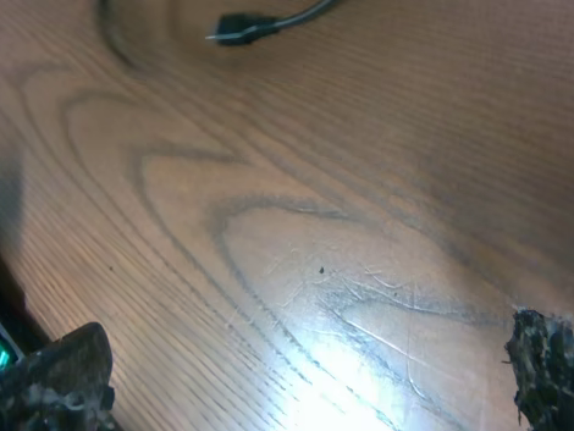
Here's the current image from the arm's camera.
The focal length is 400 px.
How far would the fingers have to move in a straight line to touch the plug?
0.244 m.
